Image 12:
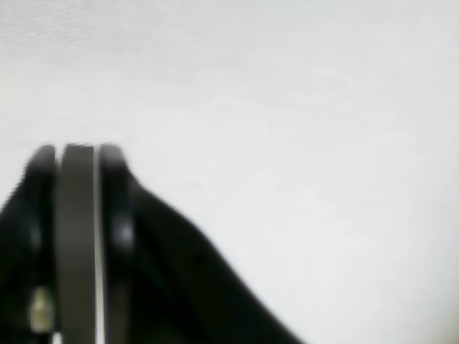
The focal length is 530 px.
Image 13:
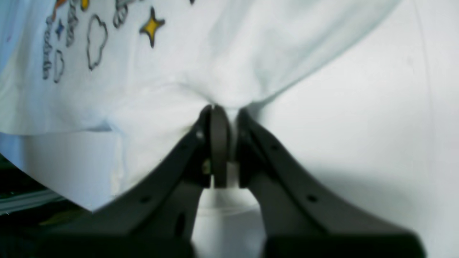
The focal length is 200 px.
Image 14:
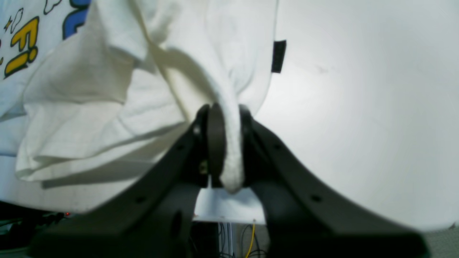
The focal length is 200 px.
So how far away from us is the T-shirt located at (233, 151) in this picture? 3.8 inches
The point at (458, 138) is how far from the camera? 4.2 inches
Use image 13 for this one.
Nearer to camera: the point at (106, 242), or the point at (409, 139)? The point at (106, 242)
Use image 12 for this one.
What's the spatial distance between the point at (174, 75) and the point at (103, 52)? 2.0 inches
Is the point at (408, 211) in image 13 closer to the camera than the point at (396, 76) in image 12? Yes
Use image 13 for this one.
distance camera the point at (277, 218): 2.8 inches
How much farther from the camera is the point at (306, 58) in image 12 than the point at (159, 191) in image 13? 12.8 inches
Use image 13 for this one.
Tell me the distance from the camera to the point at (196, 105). 5.2 inches
